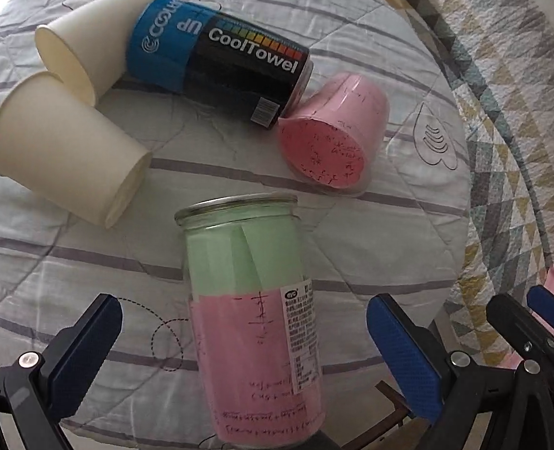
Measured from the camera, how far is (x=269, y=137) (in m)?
0.21

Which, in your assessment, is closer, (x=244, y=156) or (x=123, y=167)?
(x=123, y=167)

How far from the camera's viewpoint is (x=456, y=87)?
0.81 metres

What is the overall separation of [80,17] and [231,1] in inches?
5.87

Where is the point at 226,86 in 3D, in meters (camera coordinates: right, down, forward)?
(-0.028, -0.080, 0.158)

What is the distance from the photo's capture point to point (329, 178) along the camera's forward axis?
194 millimetres

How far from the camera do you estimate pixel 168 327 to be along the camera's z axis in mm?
170

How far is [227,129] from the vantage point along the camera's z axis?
198 mm

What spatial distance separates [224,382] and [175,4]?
8.48 inches

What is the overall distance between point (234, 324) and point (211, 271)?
0.087 ft

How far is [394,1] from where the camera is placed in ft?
2.57

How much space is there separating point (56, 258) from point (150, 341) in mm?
83

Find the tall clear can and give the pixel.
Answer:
[254, 318]

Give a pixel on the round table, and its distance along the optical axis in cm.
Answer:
(345, 38), 24.1 cm

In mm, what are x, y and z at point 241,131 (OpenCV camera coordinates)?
(-24, -66, 201)

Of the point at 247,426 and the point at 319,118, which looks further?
the point at 319,118

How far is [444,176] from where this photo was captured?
0.813 ft

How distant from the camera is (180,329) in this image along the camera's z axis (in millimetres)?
172

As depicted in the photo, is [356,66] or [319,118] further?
[356,66]
